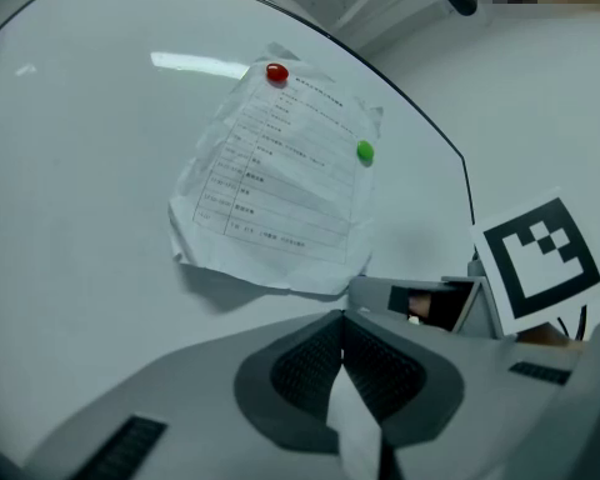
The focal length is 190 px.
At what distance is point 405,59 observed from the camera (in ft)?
3.132

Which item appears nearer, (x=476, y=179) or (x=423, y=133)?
(x=423, y=133)

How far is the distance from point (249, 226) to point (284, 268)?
0.154 feet

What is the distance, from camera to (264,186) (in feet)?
0.562

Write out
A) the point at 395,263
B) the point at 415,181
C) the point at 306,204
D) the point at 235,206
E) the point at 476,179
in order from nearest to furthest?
1. the point at 235,206
2. the point at 306,204
3. the point at 395,263
4. the point at 415,181
5. the point at 476,179

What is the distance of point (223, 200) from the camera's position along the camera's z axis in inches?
6.03

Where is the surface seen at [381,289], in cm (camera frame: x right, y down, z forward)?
(6.5, 4.2, 14.4)

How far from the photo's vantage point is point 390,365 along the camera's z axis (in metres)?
0.064

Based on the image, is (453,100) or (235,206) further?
(453,100)

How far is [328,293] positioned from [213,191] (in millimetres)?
137

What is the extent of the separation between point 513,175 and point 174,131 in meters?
0.947

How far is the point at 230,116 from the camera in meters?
0.163

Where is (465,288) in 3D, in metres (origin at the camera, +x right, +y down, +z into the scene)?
(0.094, 0.031, 0.084)

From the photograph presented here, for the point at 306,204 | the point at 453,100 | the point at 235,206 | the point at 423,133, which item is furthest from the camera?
the point at 453,100

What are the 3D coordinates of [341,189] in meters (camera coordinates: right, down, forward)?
(0.048, -0.060, 0.212)

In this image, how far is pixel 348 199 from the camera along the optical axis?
214 mm

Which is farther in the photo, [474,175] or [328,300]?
[474,175]

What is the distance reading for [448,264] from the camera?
0.307 metres

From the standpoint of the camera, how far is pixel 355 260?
20.2cm

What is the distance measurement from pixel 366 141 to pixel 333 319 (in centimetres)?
23.7

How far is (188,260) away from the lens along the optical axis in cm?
12.6

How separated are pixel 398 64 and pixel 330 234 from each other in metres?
1.785
